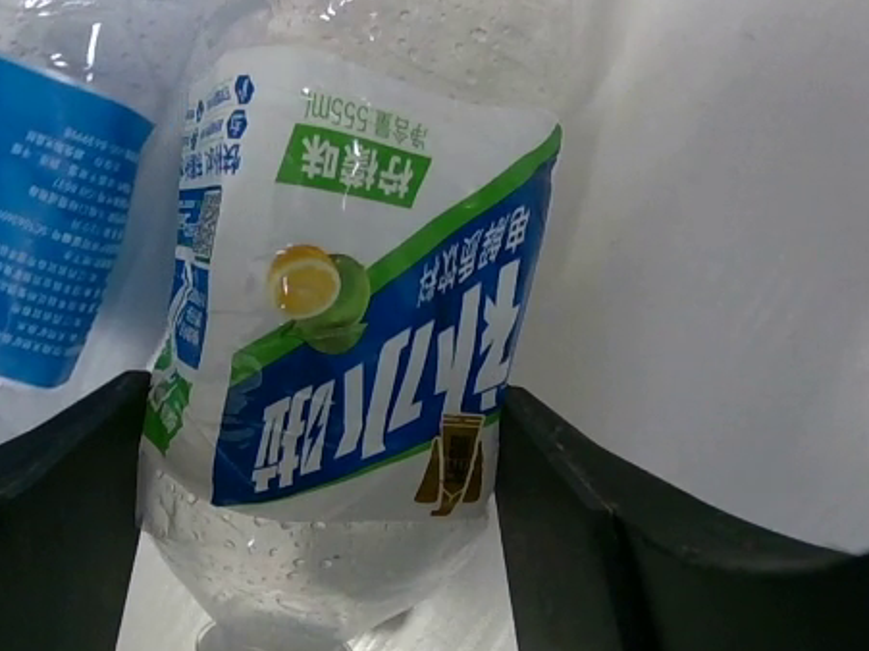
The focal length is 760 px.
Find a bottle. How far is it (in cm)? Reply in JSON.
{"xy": [374, 133], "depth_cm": 11.5}
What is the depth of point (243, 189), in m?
0.114
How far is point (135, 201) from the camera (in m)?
0.191
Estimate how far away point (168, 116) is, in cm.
18.3
